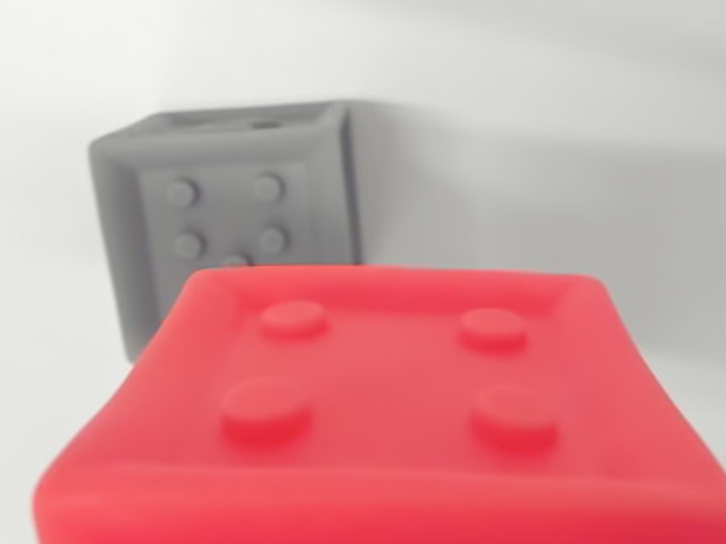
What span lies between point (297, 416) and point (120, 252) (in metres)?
0.14

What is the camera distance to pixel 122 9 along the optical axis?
0.766ft

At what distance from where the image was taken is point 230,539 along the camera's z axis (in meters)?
0.07

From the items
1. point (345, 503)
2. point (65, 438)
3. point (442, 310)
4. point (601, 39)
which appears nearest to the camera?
point (345, 503)

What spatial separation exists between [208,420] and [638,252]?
192 mm

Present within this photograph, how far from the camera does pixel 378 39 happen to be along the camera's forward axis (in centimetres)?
23.1

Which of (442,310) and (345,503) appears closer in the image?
(345,503)

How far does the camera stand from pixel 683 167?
0.775 feet

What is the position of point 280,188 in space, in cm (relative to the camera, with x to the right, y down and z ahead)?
(-1.9, -1.9, 19.2)

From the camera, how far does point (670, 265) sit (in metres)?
0.24

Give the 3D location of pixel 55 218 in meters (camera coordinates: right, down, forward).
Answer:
(-0.089, -0.015, 0.251)

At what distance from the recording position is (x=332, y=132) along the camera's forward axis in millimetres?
188

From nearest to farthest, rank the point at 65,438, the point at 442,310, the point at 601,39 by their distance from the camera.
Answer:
the point at 442,310, the point at 601,39, the point at 65,438

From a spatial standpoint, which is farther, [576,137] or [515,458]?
[576,137]

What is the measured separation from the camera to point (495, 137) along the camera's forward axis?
23.7 cm

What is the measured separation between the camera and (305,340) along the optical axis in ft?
0.30

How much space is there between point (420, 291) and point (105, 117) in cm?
16.8

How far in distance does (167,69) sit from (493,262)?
0.351 ft

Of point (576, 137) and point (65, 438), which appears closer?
point (576, 137)

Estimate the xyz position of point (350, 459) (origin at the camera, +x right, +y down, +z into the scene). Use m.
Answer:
(-0.001, 0.016, 0.072)

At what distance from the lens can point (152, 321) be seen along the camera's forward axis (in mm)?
206

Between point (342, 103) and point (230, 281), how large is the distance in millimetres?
139

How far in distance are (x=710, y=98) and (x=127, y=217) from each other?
0.518ft
